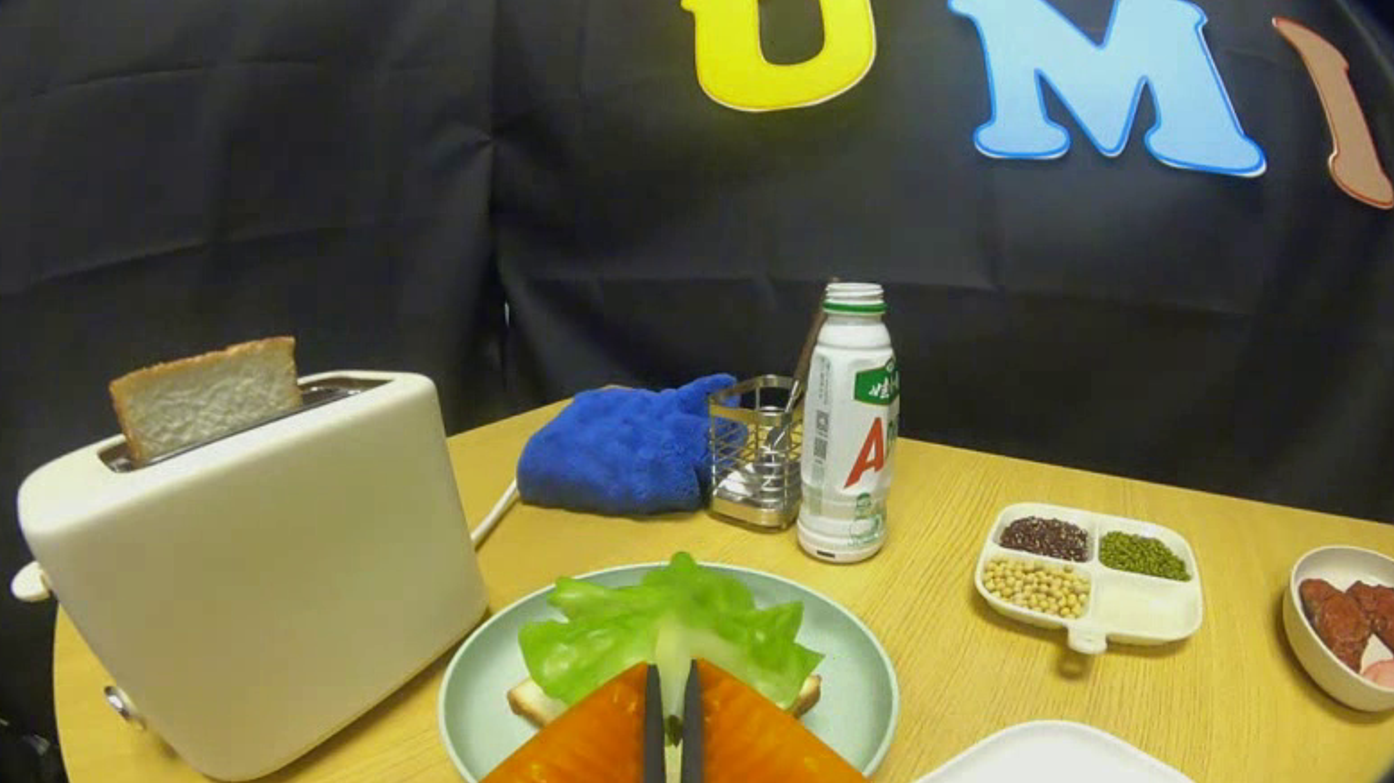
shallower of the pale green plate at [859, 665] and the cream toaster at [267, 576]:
cream toaster
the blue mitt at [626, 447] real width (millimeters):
159
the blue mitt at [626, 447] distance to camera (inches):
18.4
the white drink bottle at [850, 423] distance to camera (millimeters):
352
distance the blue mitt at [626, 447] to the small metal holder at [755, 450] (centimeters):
10.4
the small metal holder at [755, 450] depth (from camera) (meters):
0.438
